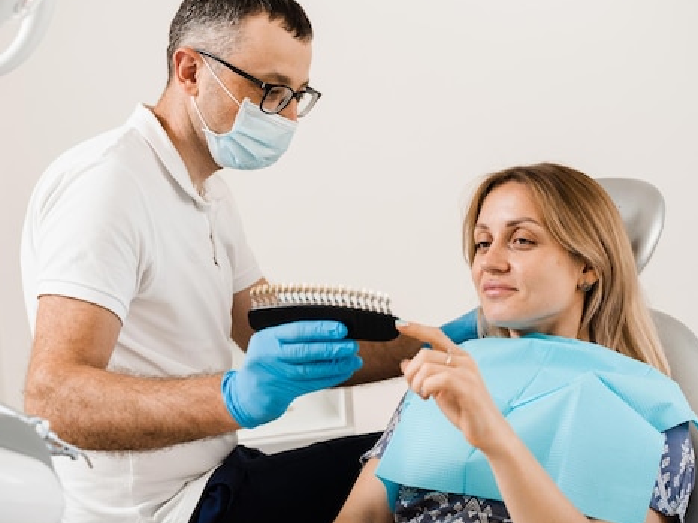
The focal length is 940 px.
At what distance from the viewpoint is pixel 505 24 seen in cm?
273

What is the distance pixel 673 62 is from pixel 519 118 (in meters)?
0.45

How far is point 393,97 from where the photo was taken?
2829 mm

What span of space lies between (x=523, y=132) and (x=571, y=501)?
66.9 inches

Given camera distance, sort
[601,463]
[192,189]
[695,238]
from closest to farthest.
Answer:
[601,463]
[192,189]
[695,238]

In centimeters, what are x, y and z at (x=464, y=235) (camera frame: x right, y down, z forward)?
(20, -4, 160)

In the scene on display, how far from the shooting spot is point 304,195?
2.93 m

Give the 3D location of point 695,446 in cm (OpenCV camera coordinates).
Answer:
(53, 28, 141)

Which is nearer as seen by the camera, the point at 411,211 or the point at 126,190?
the point at 126,190

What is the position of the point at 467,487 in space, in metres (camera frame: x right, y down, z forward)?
(0.17, 0.32, 1.32)

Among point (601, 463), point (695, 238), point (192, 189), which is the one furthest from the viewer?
point (695, 238)

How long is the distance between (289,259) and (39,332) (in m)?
1.62

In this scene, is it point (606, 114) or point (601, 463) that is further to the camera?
point (606, 114)

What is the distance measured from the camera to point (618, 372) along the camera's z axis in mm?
1375

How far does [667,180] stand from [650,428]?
60.5 inches

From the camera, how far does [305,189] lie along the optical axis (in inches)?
115

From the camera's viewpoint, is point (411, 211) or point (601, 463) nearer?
point (601, 463)

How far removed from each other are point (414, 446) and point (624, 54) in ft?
5.48

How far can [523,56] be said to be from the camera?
2723mm

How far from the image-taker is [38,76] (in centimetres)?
306

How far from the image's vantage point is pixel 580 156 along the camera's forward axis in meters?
2.71

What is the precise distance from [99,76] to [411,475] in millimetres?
2090

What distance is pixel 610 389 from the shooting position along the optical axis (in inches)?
52.7
